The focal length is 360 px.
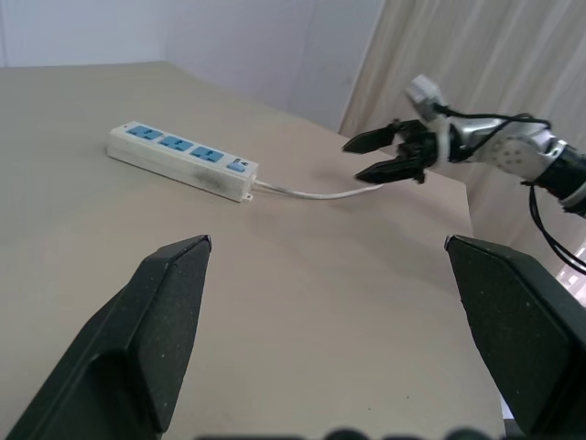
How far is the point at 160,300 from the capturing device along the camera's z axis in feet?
0.220

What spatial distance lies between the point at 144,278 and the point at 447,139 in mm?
425

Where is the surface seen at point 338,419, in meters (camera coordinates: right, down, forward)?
(0.029, 0.126, 0.227)

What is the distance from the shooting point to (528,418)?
67mm

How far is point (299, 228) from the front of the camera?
401 millimetres

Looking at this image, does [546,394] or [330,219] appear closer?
[546,394]

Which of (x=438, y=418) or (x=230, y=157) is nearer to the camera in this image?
(x=438, y=418)

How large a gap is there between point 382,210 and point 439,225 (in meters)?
0.088

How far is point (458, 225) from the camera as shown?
1.714 ft

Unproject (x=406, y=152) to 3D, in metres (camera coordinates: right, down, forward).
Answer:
(0.140, -0.085, 0.444)

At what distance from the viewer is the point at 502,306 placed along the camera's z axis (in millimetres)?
76

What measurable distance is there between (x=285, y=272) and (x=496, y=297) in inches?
10.31

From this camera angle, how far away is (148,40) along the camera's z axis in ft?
2.639

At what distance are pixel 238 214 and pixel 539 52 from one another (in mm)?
1311

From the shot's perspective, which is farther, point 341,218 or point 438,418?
point 341,218

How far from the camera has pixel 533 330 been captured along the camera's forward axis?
0.066 metres

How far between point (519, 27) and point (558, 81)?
0.224 metres

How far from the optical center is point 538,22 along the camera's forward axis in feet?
3.796

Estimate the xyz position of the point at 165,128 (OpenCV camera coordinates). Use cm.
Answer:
(-19.1, -13.8, 53.6)

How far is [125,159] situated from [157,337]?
40.8cm

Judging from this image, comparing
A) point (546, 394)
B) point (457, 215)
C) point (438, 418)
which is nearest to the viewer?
point (546, 394)

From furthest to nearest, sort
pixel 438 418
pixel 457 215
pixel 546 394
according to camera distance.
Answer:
pixel 457 215 → pixel 438 418 → pixel 546 394

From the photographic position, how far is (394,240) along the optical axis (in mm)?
436
